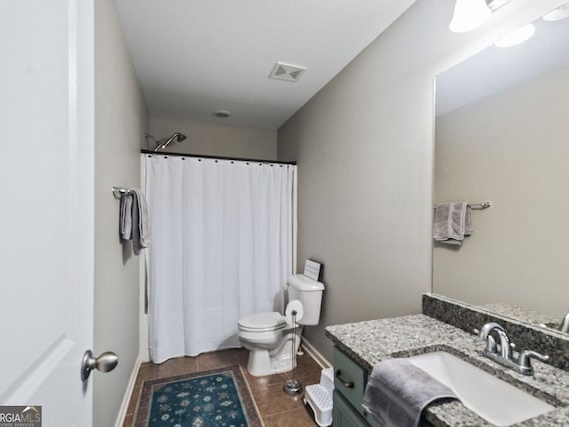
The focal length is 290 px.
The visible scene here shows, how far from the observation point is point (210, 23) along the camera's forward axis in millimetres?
1776

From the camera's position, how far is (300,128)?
3.08 metres

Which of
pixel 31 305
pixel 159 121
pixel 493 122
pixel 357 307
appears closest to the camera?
pixel 31 305

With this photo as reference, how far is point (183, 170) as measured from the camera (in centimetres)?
283

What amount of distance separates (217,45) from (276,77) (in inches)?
22.0

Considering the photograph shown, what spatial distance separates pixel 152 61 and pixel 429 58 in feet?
6.27

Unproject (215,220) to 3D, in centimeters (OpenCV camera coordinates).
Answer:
(-68, 7, 292)

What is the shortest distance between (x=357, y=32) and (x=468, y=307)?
66.1 inches

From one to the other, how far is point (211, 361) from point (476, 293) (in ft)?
7.56

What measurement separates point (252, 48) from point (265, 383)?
247 cm

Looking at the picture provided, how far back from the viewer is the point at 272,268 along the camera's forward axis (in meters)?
3.08

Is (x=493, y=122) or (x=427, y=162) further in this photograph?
(x=427, y=162)

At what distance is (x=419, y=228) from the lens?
1500mm

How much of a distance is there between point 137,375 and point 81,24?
2.54 metres

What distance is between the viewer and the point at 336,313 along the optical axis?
7.56 ft

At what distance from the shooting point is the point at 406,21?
1598 millimetres

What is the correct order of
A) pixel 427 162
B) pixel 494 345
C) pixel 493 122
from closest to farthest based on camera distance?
pixel 494 345
pixel 493 122
pixel 427 162

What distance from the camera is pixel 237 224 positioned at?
2.99 metres

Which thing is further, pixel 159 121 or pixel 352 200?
pixel 159 121

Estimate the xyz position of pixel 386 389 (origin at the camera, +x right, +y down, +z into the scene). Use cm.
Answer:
(30, 51, 83)

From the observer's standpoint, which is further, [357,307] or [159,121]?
[159,121]

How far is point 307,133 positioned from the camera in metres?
2.90

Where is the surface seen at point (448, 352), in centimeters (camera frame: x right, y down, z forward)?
(61, 52, 106)
